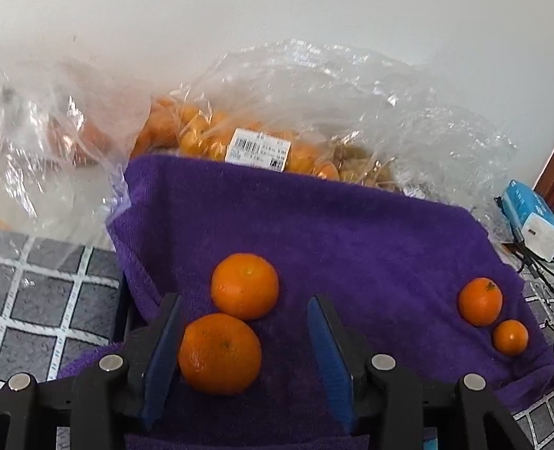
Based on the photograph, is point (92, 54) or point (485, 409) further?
point (92, 54)

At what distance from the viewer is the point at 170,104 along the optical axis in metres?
0.313

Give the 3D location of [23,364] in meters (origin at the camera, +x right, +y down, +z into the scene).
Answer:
(-0.131, 0.076, 0.117)

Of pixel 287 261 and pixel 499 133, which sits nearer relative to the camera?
pixel 287 261

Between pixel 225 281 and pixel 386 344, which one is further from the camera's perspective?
pixel 386 344

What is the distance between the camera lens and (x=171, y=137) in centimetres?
30.7

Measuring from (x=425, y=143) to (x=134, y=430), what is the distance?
0.404 meters

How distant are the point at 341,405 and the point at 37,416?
7.7 cm

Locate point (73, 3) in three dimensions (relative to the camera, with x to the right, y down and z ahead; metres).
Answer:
(-0.239, -0.270, 0.258)

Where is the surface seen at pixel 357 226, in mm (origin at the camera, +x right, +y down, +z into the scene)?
(74, 2, 286)

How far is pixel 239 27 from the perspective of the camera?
1.049ft

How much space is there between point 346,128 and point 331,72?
0.073 m

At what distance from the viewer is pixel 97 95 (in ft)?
0.783

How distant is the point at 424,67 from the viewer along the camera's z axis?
14.57 inches

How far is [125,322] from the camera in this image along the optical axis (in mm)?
133

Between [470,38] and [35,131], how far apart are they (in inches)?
21.17

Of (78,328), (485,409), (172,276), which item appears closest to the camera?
(485,409)

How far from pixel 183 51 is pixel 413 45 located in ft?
0.971

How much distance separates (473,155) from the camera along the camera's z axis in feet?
1.217

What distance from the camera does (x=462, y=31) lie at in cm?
33.9

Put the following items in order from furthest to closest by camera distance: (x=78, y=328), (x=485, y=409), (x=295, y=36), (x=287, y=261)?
(x=295, y=36)
(x=287, y=261)
(x=78, y=328)
(x=485, y=409)

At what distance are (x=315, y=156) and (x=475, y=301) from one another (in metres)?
0.206

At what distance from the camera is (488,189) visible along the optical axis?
402 mm
